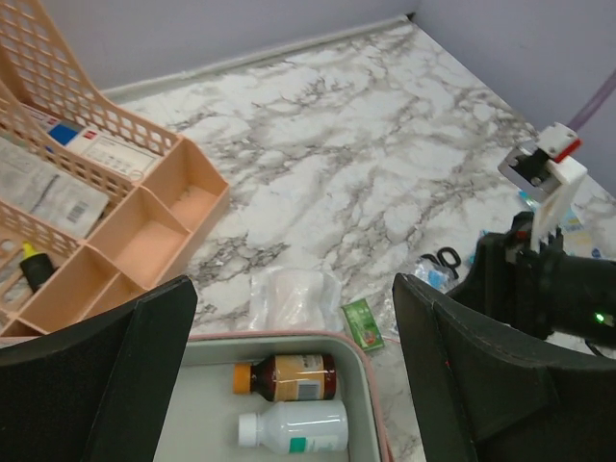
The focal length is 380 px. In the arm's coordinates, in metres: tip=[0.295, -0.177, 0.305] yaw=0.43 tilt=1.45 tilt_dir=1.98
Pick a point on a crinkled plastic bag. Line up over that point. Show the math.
Crinkled plastic bag: pixel (292, 298)
Going straight down, the gripper lands at: (255, 402)
Gap right in the picture ≈ 0.033 m
Gap up in the picture ≈ 0.106 m
Picture right, in the arm's axes = (cos(yaw), sin(yaw)) = (cos(0.43), sin(0.43)) = (0.909, 0.417)
Picture up, in the arm's axes = (-sin(yaw), cos(yaw)) = (-0.417, 0.909)
Move = gap right × picture right + gap up × picture up = 0.033 × (0.909, 0.417) + 0.106 × (-0.417, 0.909) = (-0.014, 0.110) m
New position = tip + move = (0.295, -0.177) + (-0.014, 0.110) = (0.281, -0.067) m
Length of the move = √((-0.014)² + 0.110²) = 0.111 m
Lined up before moving (within 0.02 m)? 0.111 ≥ 0.02, so no
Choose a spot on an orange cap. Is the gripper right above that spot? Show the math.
Orange cap: pixel (243, 371)
Going straight down, the gripper lands at: (255, 402)
Gap right in the picture ≈ -0.015 m
Gap up in the picture ≈ 0.022 m
Picture right, in the arm's axes = (cos(yaw), sin(yaw)) = (cos(0.43), sin(0.43)) = (0.909, 0.417)
Picture up, in the arm's axes = (-sin(yaw), cos(yaw)) = (-0.417, 0.909)
Move = gap right × picture right + gap up × picture up = -0.015 × (0.909, 0.417) + 0.022 × (-0.417, 0.909) = (-0.023, 0.014) m
New position = tip + move = (0.295, -0.177) + (-0.023, 0.014) = (0.272, -0.163) m
Length of the move = √((-0.023)² + 0.014²) = 0.027 m
Lined up (within 0.02 m)? 0.027 ≥ 0.02, so no
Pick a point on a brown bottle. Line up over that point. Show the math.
Brown bottle: pixel (283, 377)
Going straight down, the gripper lands at: (255, 402)
Gap right in the picture ≈ 0.024 m
Gap up in the picture ≈ 0.016 m
Picture right, in the arm's axes = (cos(yaw), sin(yaw)) = (cos(0.43), sin(0.43)) = (0.909, 0.417)
Picture up, in the arm's axes = (-sin(yaw), cos(yaw)) = (-0.417, 0.909)
Move = gap right × picture right + gap up × picture up = 0.024 × (0.909, 0.417) + 0.016 × (-0.417, 0.909) = (0.015, 0.025) m
New position = tip + move = (0.295, -0.177) + (0.015, 0.025) = (0.310, -0.152) m
Length of the move = √(0.015² + 0.025²) = 0.029 m
Lined up before moving (within 0.02 m)? 0.029 ≥ 0.02, so no
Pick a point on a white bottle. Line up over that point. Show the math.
White bottle: pixel (309, 425)
Going straight down, the gripper lands at: (255, 402)
Gap right in the picture ≈ 0.049 m
Gap up in the picture ≈ -0.026 m
Picture right, in the arm's axes = (cos(yaw), sin(yaw)) = (cos(0.43), sin(0.43)) = (0.909, 0.417)
Picture up, in the arm's axes = (-sin(yaw), cos(yaw)) = (-0.417, 0.909)
Move = gap right × picture right + gap up × picture up = 0.049 × (0.909, 0.417) + (-0.026) × (-0.417, 0.909) = (0.055, -0.003) m
New position = tip + move = (0.295, -0.177) + (0.055, -0.003) = (0.350, -0.180) m
Length of the move = √(0.055² + (-0.003)²) = 0.055 m
Lined up before moving (within 0.02 m)? 0.055 ≥ 0.02, so no
